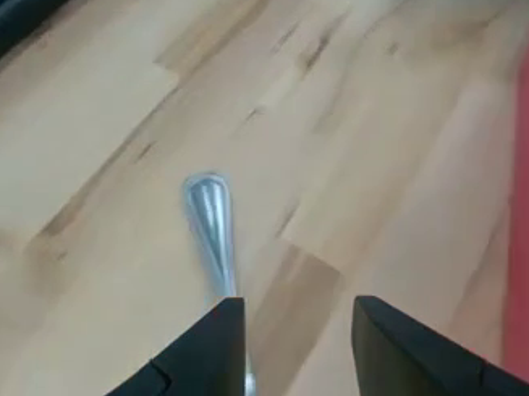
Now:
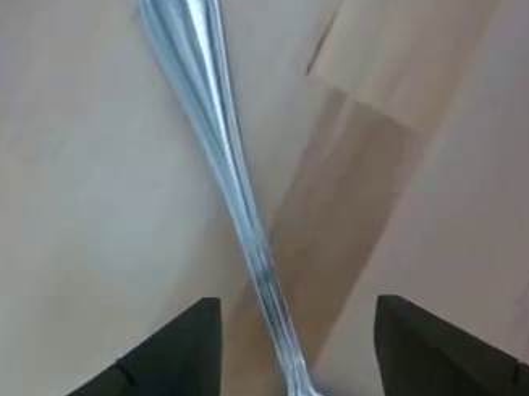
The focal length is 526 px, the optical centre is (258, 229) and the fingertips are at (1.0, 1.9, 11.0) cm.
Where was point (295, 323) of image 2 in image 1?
[259, 385]
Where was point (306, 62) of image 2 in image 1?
[277, 230]
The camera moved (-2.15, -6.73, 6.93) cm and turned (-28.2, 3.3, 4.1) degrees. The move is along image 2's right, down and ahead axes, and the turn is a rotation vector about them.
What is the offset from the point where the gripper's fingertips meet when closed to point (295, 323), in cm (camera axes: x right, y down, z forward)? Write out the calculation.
Same point in image 1: (259, 385)
Lens distortion: small
With the camera's turn undone = (259, 385) rotated by (28.2, -3.3, -4.1) degrees = (230, 121)
Parallax in y = 121 - 323 = -202 px
Pixels from centre = 121 - 229 = -108 px
Depth = (focal length * move down - pixels from centre * move ahead) / parallax = (526 * (-6.73) - (-108) * 6.93) / (-202) = (-3539.98 - (-748.44)) / (-202) = -2791.54 / (-202) = 13.8 cm
Right of the camera = (x - centre x) * depth / focal length = (295 - 258) * 13.8 / 526 = 1.0 cm
Down from the camera = (y - centre y) * depth / focal length = (323 - 229) * 13.8 / 526 = 2.5 cm
From the fingertips = (right, down, depth) - fingertips = (1.0, 2.5, 13.8) - (1.0, 1.9, 11.0) = (0.0, 0.6, 2.8) cm
Between the fingers? no
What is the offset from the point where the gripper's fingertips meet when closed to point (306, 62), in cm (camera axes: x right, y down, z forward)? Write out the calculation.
Same point in image 1: (277, 230)
Lens distortion: small
With the camera's turn undone = (277, 230) rotated by (28.2, -3.3, -4.1) degrees = (236, -52)
Parallax in y = -52 - 62 = -114 px
Pixels from centre = -52 - 229 = -281 px
Depth = (focal length * move down - pixels from centre * move ahead) / parallax = (526 * (-6.73) - (-281) * 6.93) / (-114) = (-3539.98 - (-1947.33)) / (-114) = -1592.65 / (-114) = 14.0 cm
Right of the camera = (x - centre x) * depth / focal length = (306 - 258) * 14.0 / 526 = 1.3 cm
Down from the camera = (y - centre y) * depth / focal length = (62 - 229) * 14.0 / 526 = -4.4 cm
From the fingertips = (right, down, depth) - fingertips = (1.3, -4.4, 14.0) - (1.0, 1.9, 11.0) = (0.3, -6.3, 3.0) cm
Between the fingers? no
